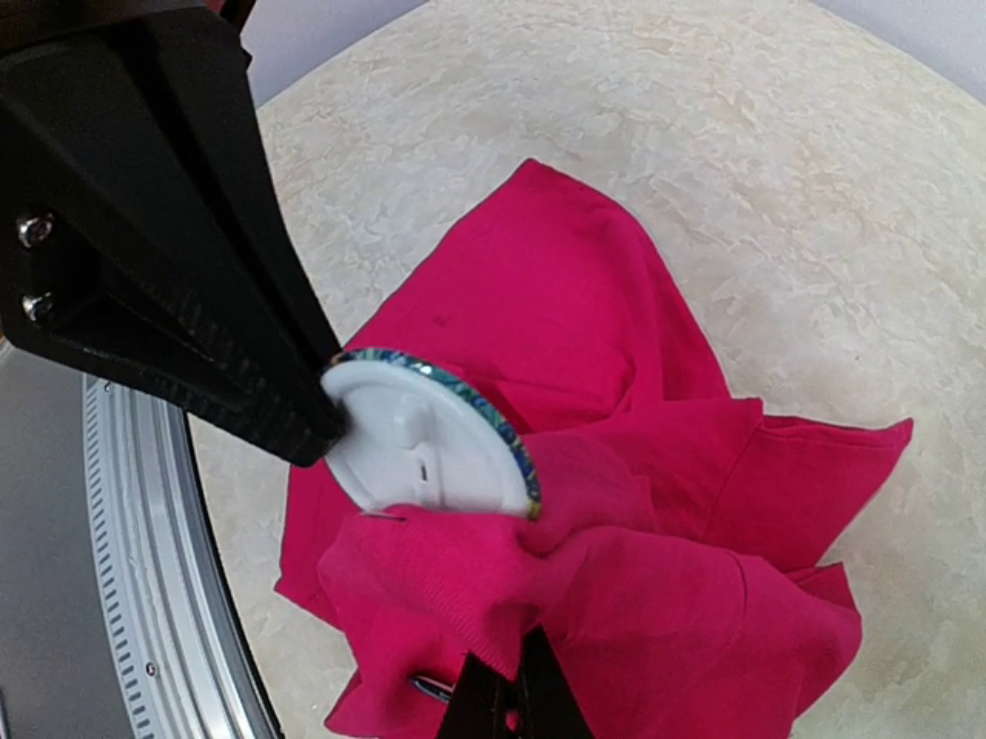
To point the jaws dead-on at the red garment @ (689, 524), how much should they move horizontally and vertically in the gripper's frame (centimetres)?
Right 8.6 cm / down 6.7 cm
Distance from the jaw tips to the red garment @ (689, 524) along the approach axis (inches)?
4.2 in
